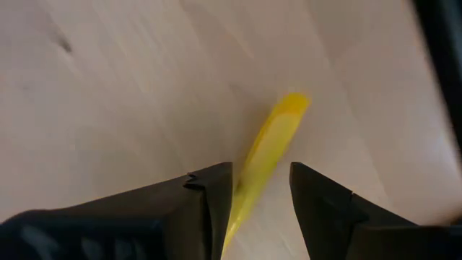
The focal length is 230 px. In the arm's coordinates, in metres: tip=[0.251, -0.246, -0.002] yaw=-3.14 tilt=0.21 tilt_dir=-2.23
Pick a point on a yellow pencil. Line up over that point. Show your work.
Yellow pencil: at (268, 153)
Where the gripper would land: (254, 172)
Offset right in the image: about 0.006 m
Offset up in the image: about 0.009 m
Image right, in the arm's axes = (cos(yaw), sin(yaw)) = (cos(-3.14), sin(-3.14)) = (-1.000, -0.002)
Image up, in the arm's axes = (-sin(yaw), cos(yaw)) = (0.002, -1.000)
Move = offset right * image right + offset up * image up = 0.006 * (-1.000, -0.002) + 0.009 * (0.002, -1.000) = (-0.006, -0.009) m
New position = tip + move = (0.251, -0.246) + (-0.006, -0.009) = (0.245, -0.255) m
Distance to move = sqrt((-0.006)^2 + (-0.009)^2) = 0.011 m
Lined up already (within 0.02 m)? 0.011 < 0.02, so yes
